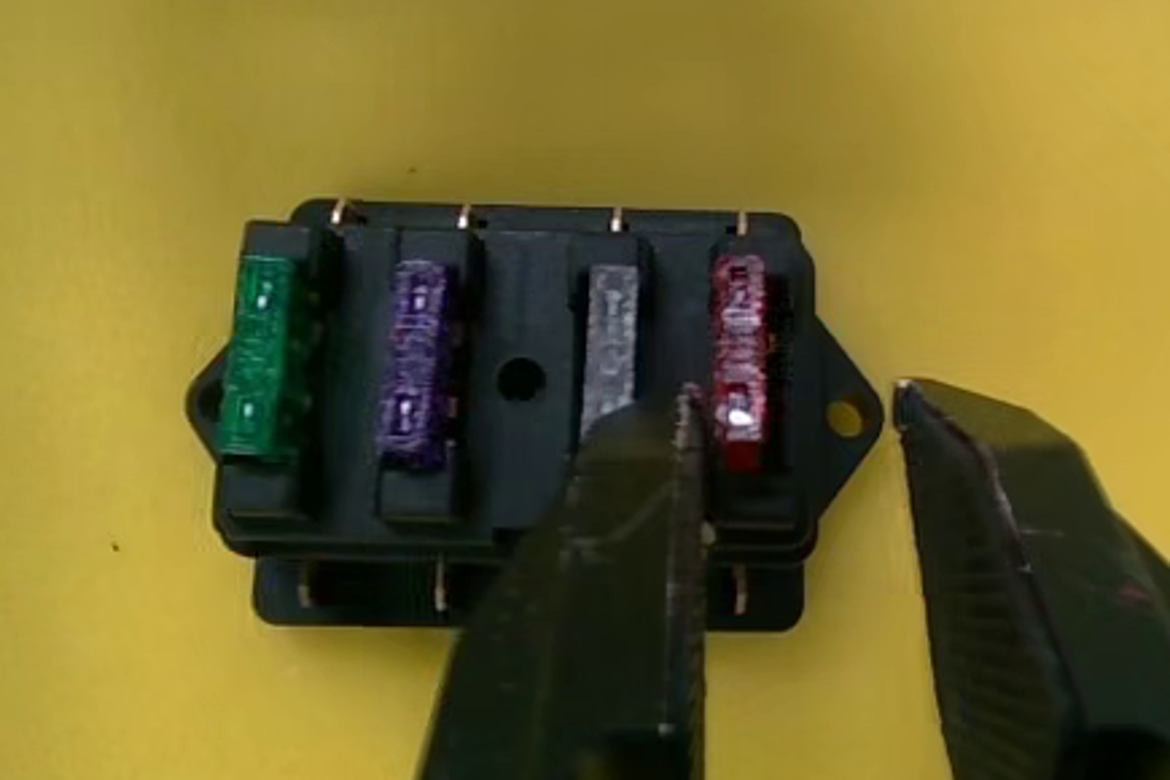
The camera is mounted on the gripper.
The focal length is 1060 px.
Question: Suppose the green fuse @ (x=273, y=334) gets bumped rightward in the photo. Does that move it toward the centre?
Answer: Yes.

Question: If this photo were rotated 90 degrees clockwise, would the red fuse @ (x=741, y=275) be above or below the purple fuse @ (x=423, y=297)?
Answer: Below.

Question: Printed on a clear overhead transparency and flipped over, which side of the purple fuse @ (x=423, y=297) would the red fuse @ (x=741, y=275) show up on, left or right?
Answer: Left.

Question: The green fuse @ (x=273, y=334) would linger in the frame longest under a pan in which direction, left or right?
Answer: Left.

